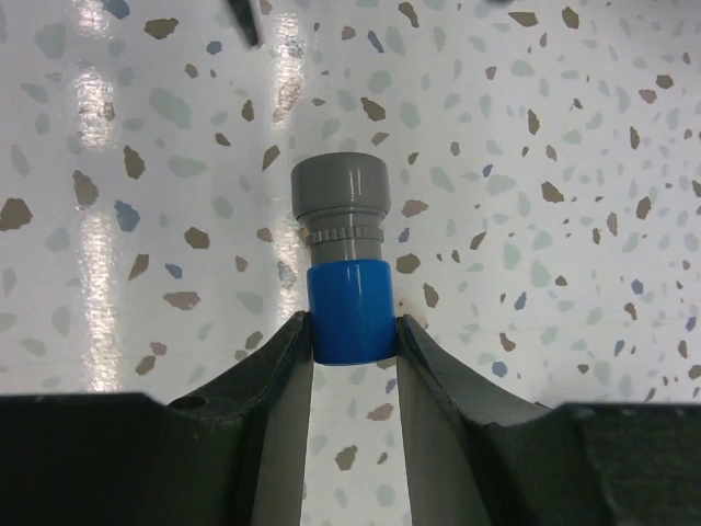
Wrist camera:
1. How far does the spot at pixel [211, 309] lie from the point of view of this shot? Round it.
28 centimeters
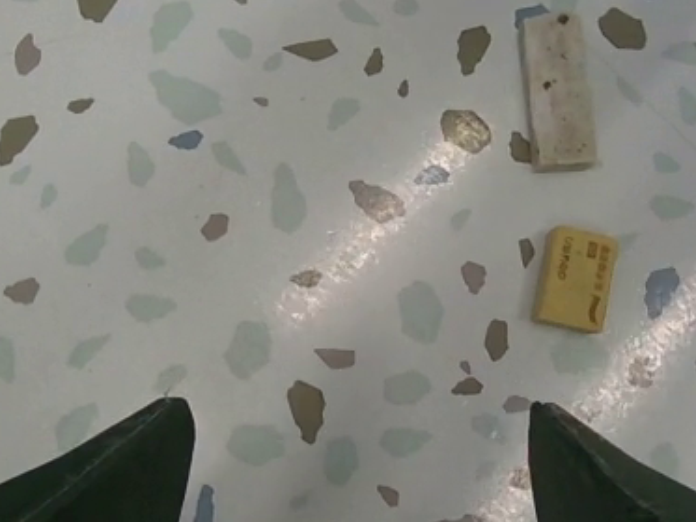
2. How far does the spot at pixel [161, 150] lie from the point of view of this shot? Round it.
25 centimeters
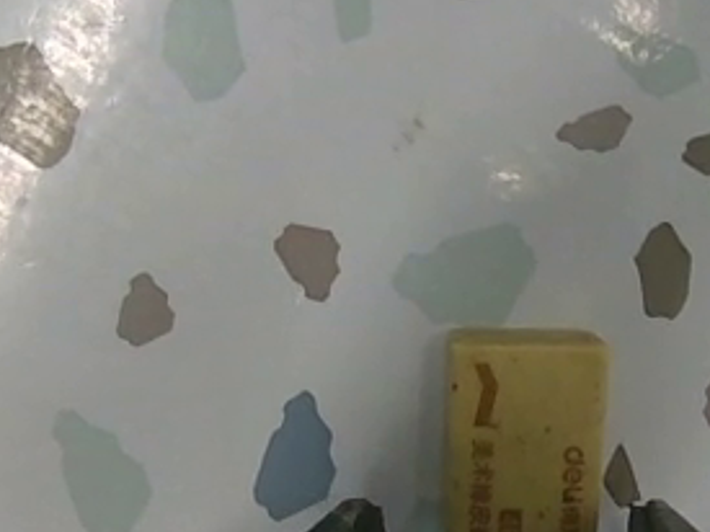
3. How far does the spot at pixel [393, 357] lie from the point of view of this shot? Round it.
15 centimeters
